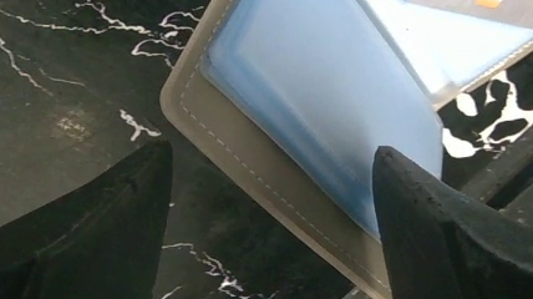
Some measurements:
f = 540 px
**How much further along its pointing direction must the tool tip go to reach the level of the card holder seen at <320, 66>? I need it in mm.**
14 millimeters.

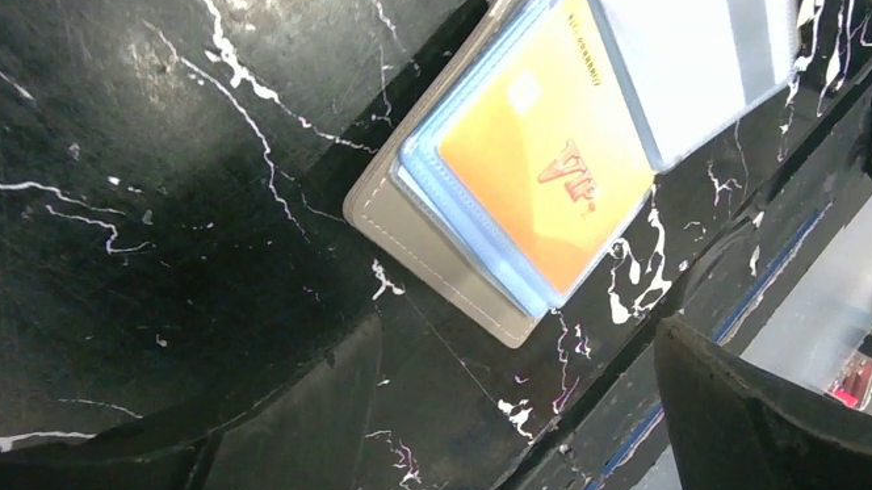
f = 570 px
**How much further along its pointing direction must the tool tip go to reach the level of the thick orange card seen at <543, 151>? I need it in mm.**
41 millimeters.

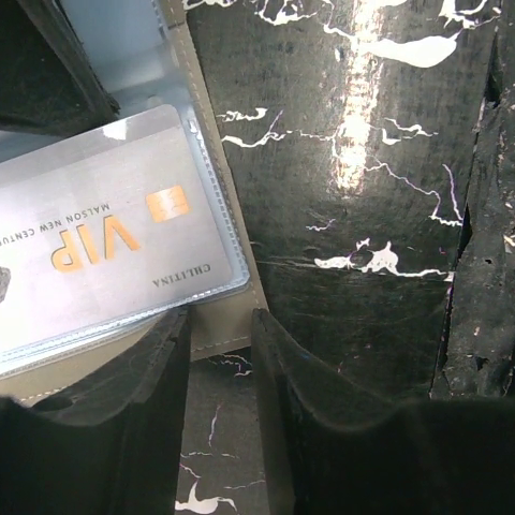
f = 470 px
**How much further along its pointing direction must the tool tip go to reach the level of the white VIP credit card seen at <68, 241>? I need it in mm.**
11 millimeters.

